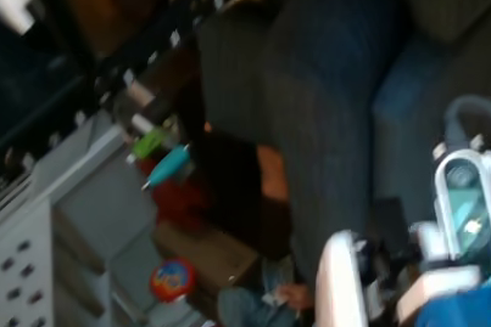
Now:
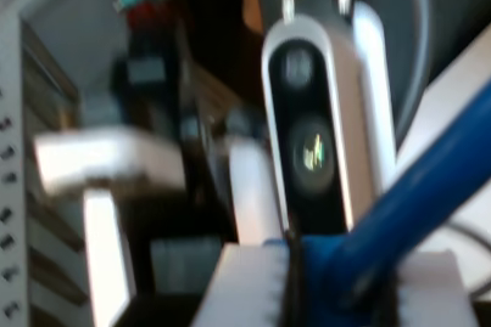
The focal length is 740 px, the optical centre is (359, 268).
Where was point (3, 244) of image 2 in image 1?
out of view
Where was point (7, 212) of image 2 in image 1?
out of view
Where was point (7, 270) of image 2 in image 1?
out of view
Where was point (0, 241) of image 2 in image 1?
out of view
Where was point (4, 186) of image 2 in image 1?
out of view
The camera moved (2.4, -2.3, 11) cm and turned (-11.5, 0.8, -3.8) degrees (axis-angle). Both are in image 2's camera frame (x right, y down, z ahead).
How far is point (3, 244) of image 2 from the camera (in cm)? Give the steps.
Same point in image 1: out of view, so can't triangulate
Depth by eye ≈ 301.5 cm
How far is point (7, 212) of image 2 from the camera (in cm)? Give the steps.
Same point in image 1: out of view, so can't triangulate
Depth by eye ≈ 307.9 cm
